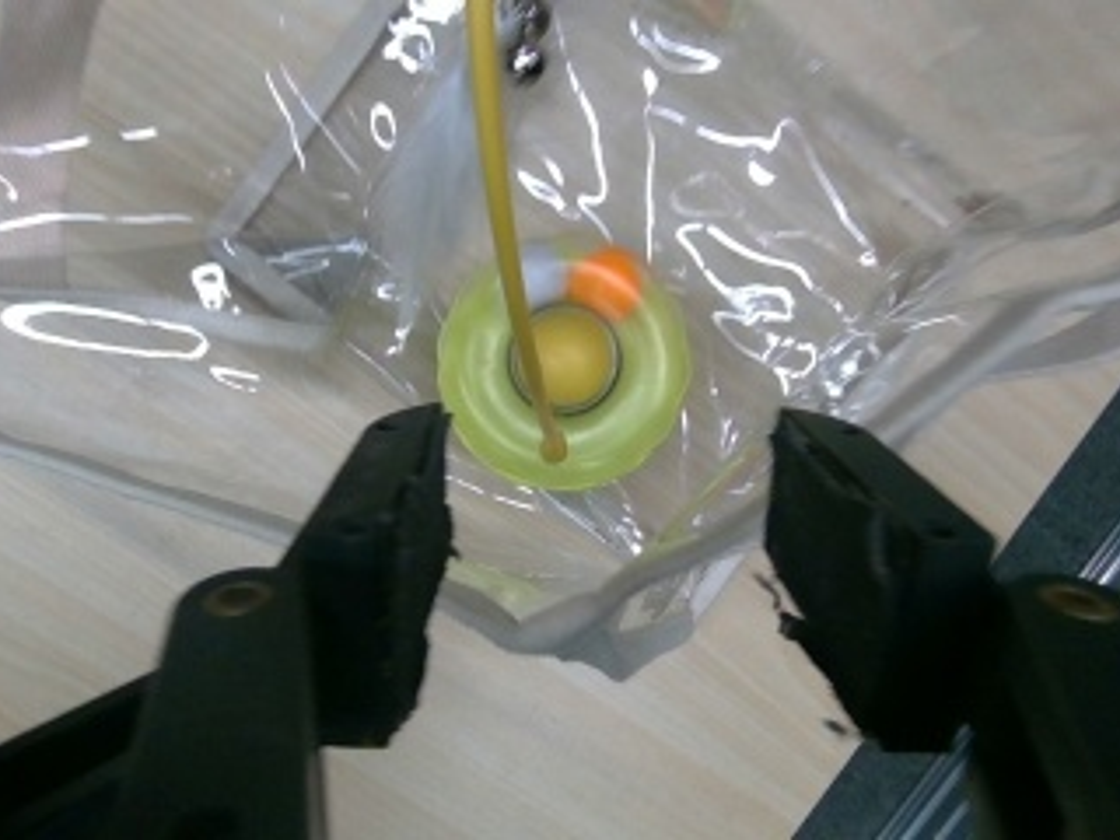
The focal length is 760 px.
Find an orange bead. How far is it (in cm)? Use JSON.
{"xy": [607, 274], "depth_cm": 25.3}
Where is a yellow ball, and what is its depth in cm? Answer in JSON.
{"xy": [572, 330], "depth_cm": 25.3}
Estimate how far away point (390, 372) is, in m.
0.303
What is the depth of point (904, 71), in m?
0.309
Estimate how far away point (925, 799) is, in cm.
109.9
